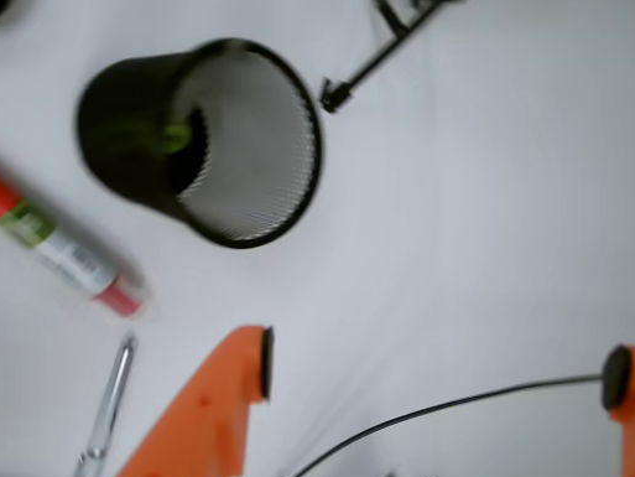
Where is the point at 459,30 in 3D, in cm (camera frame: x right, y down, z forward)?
(14.4, -21.1, 43.1)

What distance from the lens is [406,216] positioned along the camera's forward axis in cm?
50.0

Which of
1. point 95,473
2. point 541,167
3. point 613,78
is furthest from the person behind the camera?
point 541,167

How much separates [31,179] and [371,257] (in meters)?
0.332

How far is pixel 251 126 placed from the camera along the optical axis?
25.0 cm

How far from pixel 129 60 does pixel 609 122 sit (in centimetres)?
42.0

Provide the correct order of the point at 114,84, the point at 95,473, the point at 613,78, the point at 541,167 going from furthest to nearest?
the point at 541,167
the point at 613,78
the point at 95,473
the point at 114,84

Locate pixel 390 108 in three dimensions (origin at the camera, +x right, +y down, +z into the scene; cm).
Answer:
(7.5, -13.4, 43.5)

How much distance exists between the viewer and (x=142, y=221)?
263 millimetres

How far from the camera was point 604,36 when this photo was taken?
1.249 ft

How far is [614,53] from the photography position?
382 mm

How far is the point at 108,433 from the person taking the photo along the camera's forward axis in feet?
0.915

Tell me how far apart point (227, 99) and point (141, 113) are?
3.56 inches

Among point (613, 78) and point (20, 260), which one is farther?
point (613, 78)

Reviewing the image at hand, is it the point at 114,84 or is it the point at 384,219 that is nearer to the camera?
the point at 114,84

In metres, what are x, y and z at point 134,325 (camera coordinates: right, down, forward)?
(-0.121, 0.057, 0.277)

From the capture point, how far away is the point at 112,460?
290 mm

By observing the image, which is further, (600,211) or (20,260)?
(600,211)

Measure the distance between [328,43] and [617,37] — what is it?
257 mm

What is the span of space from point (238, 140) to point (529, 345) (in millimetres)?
482

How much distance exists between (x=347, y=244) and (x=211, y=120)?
0.664 ft

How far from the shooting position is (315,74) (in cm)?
34.2

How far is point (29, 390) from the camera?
0.786ft
